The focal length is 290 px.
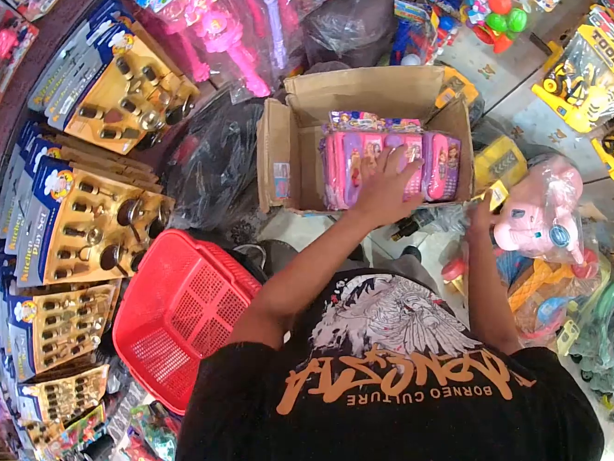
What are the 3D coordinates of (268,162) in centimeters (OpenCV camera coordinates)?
(-9.2, -15.4, 64.3)

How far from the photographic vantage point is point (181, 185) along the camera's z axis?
3.041 ft

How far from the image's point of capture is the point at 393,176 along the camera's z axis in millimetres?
486

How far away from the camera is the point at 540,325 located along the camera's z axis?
2.758 ft

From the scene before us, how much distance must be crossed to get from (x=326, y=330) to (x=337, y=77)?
57.1cm

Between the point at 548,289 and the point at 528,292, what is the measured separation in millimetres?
96

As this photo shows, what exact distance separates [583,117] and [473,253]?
480 millimetres

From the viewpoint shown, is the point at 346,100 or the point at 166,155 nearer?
the point at 346,100

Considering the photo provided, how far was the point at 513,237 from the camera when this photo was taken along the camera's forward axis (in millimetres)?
884

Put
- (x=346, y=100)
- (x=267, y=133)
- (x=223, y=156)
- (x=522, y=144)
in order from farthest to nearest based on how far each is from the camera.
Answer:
(x=522, y=144) > (x=223, y=156) > (x=346, y=100) > (x=267, y=133)

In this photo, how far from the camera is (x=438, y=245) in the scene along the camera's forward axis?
1380 mm

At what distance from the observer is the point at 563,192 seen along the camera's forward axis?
0.640 metres

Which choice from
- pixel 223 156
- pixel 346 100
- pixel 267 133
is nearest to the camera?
pixel 267 133

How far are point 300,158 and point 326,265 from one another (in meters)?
0.480

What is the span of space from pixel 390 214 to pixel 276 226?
979 millimetres

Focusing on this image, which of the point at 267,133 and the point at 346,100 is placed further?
the point at 346,100

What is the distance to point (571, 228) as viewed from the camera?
614 millimetres

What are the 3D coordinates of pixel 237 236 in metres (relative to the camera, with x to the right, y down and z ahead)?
(-0.345, 0.030, 1.381)

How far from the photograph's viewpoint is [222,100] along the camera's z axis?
38.49 inches

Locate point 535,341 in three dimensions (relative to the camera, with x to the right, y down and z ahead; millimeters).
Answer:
(968, 490, 872)

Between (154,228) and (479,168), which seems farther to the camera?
(479,168)

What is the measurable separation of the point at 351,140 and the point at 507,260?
0.952 meters

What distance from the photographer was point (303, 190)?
33.09 inches
